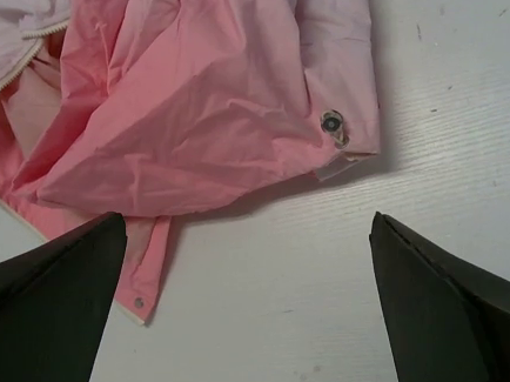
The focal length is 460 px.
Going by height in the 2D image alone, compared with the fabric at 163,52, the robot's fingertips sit lower.
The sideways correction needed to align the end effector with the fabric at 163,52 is 2.8 inches to the left.
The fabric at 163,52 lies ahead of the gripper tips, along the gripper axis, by 7.7 inches.
